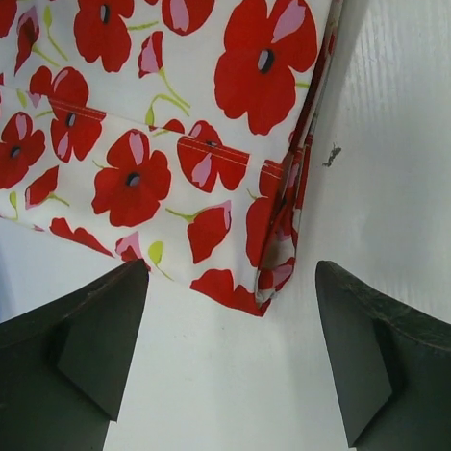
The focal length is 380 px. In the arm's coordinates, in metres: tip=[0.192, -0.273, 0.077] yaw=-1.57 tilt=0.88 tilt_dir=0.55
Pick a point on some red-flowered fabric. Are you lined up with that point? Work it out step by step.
Red-flowered fabric: pixel (128, 123)
Going straight down, the gripper lands at: (277, 246)
Error right in the image ≈ -0.103 m
Error up in the image ≈ 0.064 m
Image right, in the arm's axes = (cos(yaw), sin(yaw)) = (cos(-1.57), sin(-1.57)) = (0.001, -1.000)
Image up, in the arm's axes = (-sin(yaw), cos(yaw)) = (1.000, 0.001)
Move = error right × image right + error up × image up = -0.103 × (0.001, -1.000) + 0.064 × (1.000, 0.001) = (0.064, 0.103) m
New position = tip + move = (0.192, -0.273) + (0.064, 0.103) = (0.256, -0.170) m
Distance to move = √(0.064² + 0.103²) = 0.121 m
Lined up (within 0.02 m)? 0.121 ≥ 0.02, so no
